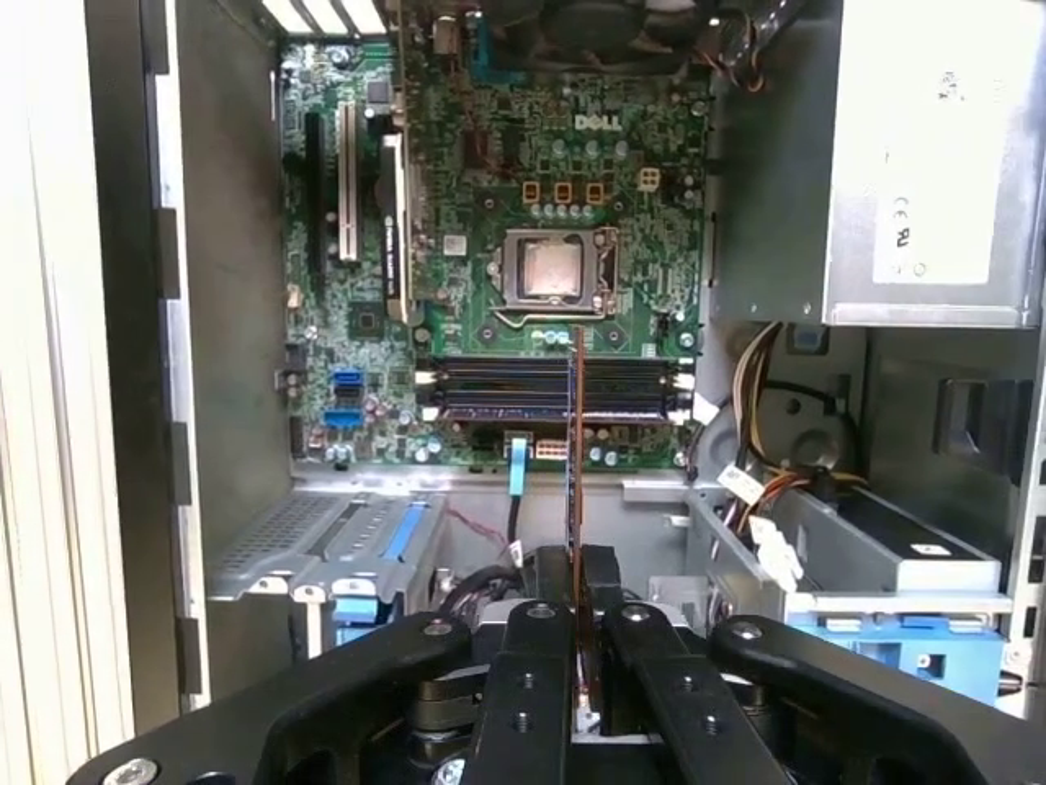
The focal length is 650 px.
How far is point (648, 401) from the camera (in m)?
0.38
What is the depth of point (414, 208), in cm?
31.5
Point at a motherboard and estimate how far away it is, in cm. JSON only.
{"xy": [481, 211], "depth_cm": 37.5}
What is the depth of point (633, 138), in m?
0.37
